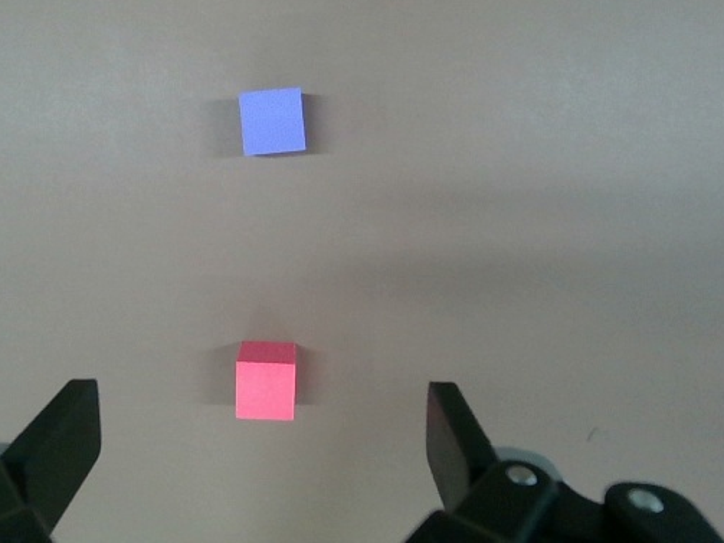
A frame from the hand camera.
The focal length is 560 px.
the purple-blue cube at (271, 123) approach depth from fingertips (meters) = 0.385
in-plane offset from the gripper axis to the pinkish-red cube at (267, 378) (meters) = left 0.022 / down 0.151
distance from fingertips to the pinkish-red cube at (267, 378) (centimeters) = 42.2
